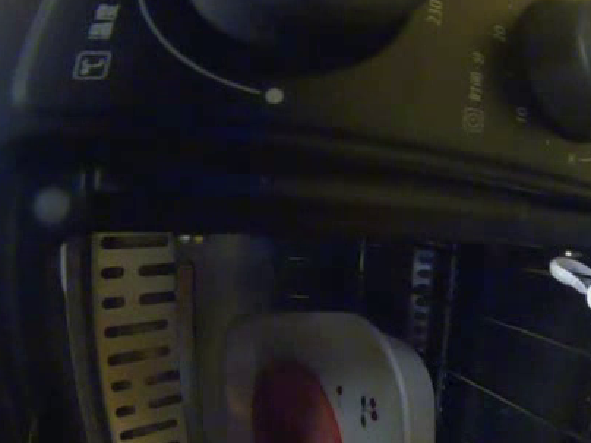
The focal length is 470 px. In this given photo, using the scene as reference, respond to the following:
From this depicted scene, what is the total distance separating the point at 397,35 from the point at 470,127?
0.025 metres

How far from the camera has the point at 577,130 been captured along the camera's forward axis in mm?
87

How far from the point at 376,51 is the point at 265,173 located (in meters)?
0.031

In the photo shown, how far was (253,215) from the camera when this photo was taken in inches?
3.03

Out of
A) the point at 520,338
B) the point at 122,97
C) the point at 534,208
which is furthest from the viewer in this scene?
the point at 520,338

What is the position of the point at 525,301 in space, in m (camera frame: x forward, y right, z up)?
(0.127, 0.068, -0.026)

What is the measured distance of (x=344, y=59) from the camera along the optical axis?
7.5cm

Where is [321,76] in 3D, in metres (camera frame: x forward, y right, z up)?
(0.075, 0.003, 0.028)

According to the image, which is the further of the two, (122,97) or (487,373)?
(487,373)

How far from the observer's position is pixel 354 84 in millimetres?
76

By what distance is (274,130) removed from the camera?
2.91 inches

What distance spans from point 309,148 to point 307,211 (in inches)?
0.48

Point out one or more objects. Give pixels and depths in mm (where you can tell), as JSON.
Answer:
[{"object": "wire rack", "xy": [561, 391]}, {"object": "white plate", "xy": [356, 391]}, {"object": "toaster oven", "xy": [356, 113], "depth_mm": 77}]

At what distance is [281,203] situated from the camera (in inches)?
3.07

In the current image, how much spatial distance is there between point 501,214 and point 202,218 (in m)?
0.059

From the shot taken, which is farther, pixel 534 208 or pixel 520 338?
pixel 520 338

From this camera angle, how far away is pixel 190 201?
0.074m

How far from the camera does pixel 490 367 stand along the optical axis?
0.137 metres
